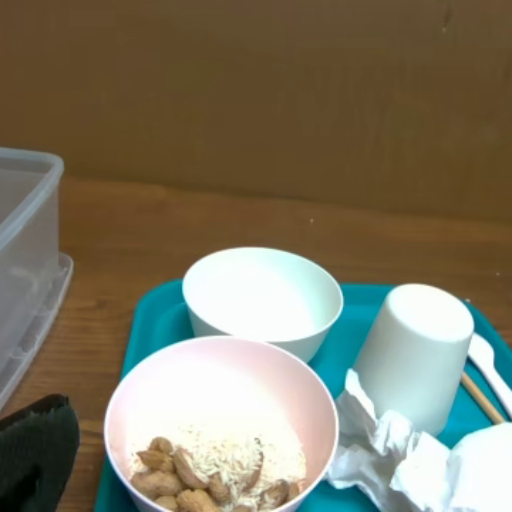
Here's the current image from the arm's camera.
Question: For the white bowl at (x=260, y=293) to reach the location of the pale pink bowl at (x=209, y=369), what distances along the camera's left/right, up/down and forward/back are needed? Use centimeters. Count right and down and forward as positive. Answer in JSON.
Answer: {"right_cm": -2, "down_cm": 4, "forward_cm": -10}

Question: Horizontally in the photo, is the path from the white cup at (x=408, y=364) to the white bowl at (x=260, y=293) to the right or to the left? Answer in JSON.
Answer: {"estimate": "left"}

